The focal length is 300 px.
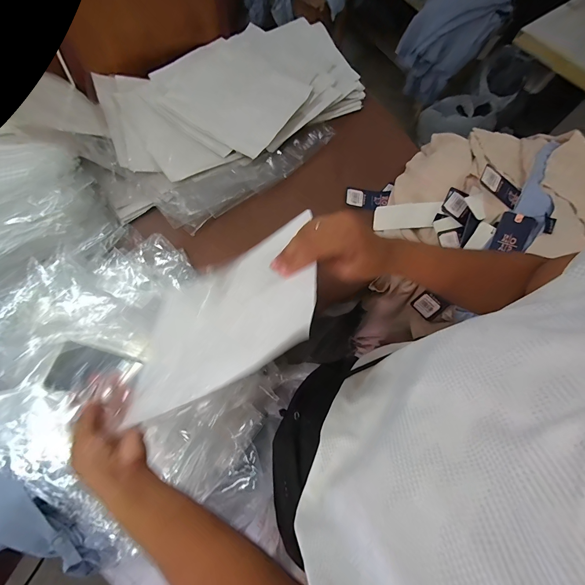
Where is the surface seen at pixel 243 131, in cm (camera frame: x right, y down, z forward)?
(-10.1, -32.8, 60.8)

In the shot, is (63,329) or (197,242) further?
(197,242)

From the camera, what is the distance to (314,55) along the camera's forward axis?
2.316ft

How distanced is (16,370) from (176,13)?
30.54 inches

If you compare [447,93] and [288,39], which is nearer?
[288,39]

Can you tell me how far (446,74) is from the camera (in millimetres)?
1445

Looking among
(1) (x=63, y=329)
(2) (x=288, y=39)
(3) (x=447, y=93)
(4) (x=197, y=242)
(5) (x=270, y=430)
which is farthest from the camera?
(3) (x=447, y=93)

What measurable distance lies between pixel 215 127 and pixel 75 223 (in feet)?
1.05

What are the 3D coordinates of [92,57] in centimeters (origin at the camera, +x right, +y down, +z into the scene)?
(-40.5, -47.4, 60.2)

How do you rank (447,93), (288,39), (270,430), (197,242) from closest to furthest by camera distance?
(270,430)
(197,242)
(288,39)
(447,93)

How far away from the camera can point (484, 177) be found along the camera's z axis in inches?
19.55

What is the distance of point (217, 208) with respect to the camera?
0.55 metres

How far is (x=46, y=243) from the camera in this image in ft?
1.55

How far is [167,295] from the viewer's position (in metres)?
0.48

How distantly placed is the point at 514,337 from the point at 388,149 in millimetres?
563

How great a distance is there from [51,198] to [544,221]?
76.0cm

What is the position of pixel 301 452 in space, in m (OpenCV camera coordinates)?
(0.011, 0.194, 0.361)

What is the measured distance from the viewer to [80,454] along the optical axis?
31.4 centimetres

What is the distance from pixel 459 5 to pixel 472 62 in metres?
0.24

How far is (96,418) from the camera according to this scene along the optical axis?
354mm

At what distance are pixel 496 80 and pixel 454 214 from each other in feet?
4.93

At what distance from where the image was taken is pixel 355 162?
2.088 ft

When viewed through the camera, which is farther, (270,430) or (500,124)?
(500,124)
